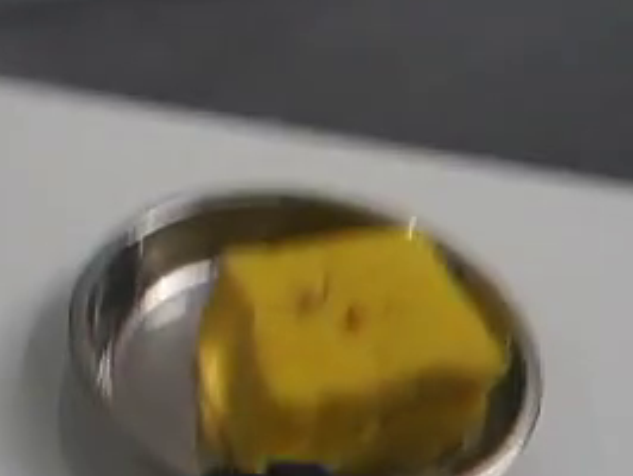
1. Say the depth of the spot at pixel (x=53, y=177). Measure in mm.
728 mm
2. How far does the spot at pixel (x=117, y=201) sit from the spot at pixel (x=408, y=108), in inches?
25.3 in
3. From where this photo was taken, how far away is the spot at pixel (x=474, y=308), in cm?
62.7 cm
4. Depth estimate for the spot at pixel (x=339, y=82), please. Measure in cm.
129.8 cm
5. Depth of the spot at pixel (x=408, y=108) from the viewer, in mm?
1309 mm
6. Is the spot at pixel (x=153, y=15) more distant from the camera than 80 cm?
yes
